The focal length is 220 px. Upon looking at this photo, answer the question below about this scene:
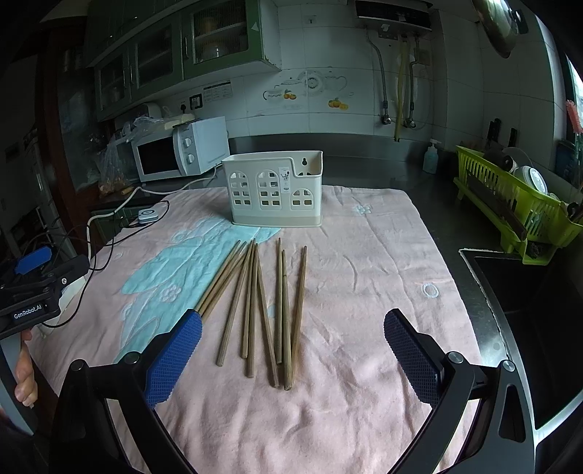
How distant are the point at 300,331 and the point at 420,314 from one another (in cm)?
16.1

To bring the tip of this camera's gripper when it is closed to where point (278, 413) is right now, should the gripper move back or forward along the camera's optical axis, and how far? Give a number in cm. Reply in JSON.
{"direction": "forward", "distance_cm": 4.5}

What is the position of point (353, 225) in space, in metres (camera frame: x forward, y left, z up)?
(0.448, -0.129, 0.046)

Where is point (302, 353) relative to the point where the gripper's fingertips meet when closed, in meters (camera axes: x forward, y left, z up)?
(0.100, -0.012, -0.080)

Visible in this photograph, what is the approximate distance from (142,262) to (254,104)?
1010mm

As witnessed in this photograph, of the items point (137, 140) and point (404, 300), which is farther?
point (137, 140)

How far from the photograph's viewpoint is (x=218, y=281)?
1.088 ft

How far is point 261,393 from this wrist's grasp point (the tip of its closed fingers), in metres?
0.131

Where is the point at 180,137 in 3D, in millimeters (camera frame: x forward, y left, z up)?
(800, 473, 475)

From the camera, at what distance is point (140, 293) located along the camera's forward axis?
0.316 metres

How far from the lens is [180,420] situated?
158 mm

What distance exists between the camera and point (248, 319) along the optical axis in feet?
0.879

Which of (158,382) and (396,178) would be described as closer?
(158,382)

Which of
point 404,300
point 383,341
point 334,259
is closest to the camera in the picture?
point 383,341

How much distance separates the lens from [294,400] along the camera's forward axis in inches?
7.29

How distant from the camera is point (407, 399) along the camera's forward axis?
0.166 meters

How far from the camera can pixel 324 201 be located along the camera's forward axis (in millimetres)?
549

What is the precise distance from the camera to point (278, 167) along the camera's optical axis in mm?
388

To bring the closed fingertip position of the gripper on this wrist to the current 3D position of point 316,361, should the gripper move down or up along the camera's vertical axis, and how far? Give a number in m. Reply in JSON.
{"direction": "down", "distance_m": 0.086}

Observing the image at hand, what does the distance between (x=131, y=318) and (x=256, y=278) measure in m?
0.215

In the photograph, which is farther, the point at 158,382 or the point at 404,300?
the point at 404,300

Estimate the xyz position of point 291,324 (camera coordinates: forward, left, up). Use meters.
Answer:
(0.264, -0.001, -0.094)

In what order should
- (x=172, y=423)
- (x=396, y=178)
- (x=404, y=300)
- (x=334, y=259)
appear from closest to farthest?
(x=172, y=423) < (x=404, y=300) < (x=334, y=259) < (x=396, y=178)

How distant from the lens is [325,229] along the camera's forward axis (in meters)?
0.441

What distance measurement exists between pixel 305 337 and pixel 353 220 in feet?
0.981

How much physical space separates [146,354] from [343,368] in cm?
20.3

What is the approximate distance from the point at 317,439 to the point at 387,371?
10.3 centimetres
